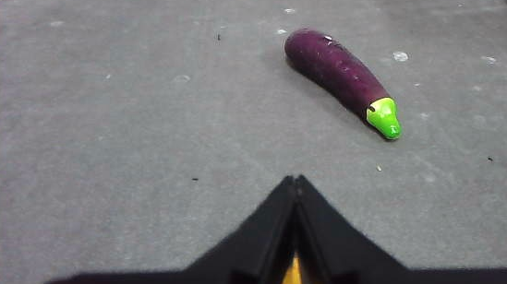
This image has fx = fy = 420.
From the jaws, how far left or right is the eggplant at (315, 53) in mm? -> Around 19 mm to the right.
Along the tool's pointing axis, how far past the tip is the eggplant in mm? -> 280 mm.
